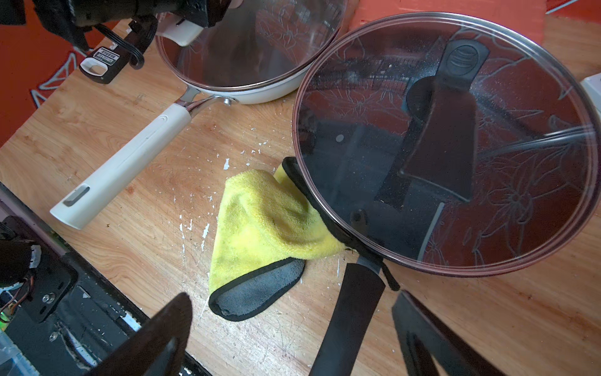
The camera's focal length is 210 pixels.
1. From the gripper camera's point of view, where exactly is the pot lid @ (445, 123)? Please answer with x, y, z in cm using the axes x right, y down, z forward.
(10.9, -4.0, 15.1)
